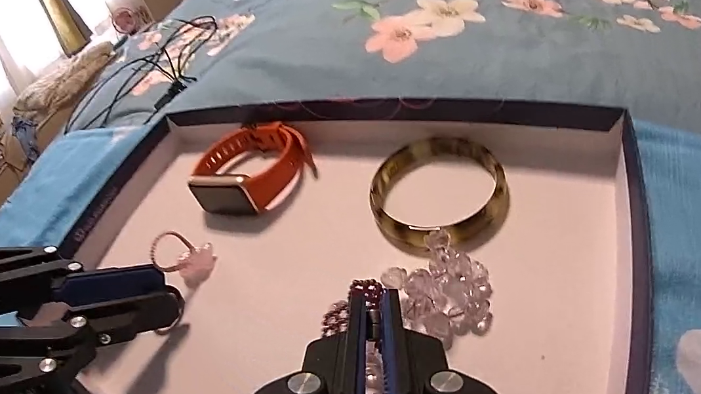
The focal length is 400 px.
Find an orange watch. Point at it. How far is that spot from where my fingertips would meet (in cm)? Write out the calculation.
Where the fingertips would meet: at (373, 318), depth ≈ 12.9 cm
Orange watch: at (220, 192), depth ≈ 20.1 cm
Ahead = object depth − fingertip depth = 20.1 − 12.9 = 7.2 cm
Right of the fingertips ≈ -7.9 cm
Down from the fingertips ≈ -4.4 cm
Total distance = √(ahead² + right² + down²) = √(7.2² + (-7.9)² + (-4.4)²) = 11.6 cm
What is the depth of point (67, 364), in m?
0.11
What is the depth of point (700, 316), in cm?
10.8
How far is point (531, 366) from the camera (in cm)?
12.2
